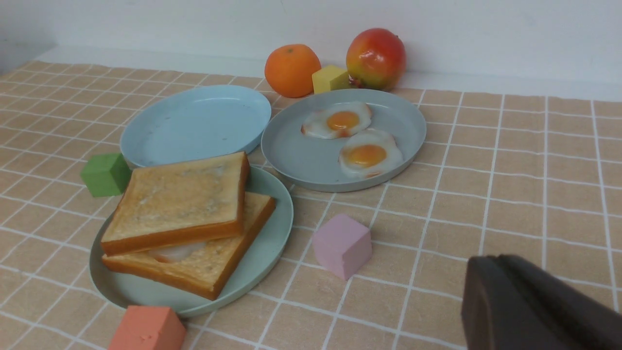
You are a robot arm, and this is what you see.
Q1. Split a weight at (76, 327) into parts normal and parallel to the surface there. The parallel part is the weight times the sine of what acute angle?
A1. 0°.

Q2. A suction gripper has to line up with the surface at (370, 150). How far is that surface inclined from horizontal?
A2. 4°.

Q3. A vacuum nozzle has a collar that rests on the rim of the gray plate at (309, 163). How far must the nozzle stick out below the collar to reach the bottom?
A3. 1.6 cm.

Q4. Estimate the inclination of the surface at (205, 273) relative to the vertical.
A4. 87°.

